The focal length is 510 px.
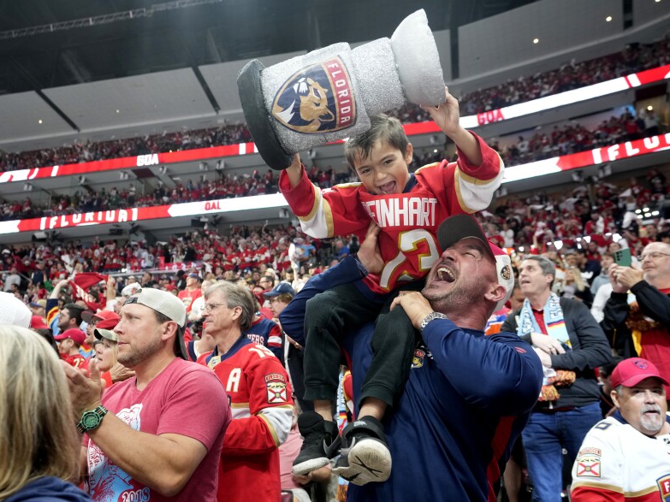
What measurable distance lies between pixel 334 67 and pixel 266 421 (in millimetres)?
1732

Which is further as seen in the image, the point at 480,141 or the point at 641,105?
the point at 641,105

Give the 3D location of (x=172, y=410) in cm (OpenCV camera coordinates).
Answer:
(-57, 56, 180)

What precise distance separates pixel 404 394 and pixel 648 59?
875 inches

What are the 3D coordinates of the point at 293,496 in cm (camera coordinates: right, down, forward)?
(-24, 143, 298)

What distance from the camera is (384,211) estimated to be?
6.41 ft

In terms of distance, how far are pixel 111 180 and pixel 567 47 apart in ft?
70.9

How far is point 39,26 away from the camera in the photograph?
65.5 feet

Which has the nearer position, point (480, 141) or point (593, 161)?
point (480, 141)

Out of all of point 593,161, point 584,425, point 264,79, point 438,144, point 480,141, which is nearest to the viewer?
point 264,79

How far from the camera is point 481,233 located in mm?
1792

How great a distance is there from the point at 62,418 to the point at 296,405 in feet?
14.2

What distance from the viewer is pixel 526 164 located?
19339 millimetres

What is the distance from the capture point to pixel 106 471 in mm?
1819

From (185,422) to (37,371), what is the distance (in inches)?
27.7

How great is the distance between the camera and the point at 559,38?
21.2 meters

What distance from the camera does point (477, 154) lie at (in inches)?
70.0

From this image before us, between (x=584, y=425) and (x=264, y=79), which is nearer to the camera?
(x=264, y=79)

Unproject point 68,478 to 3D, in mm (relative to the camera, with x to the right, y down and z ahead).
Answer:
(-599, 511, 1147)

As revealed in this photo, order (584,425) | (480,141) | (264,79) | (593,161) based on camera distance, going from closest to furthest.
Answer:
1. (264,79)
2. (480,141)
3. (584,425)
4. (593,161)

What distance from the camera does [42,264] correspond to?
816 inches

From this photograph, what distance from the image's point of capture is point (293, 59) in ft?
4.99

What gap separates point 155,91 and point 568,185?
60.6ft
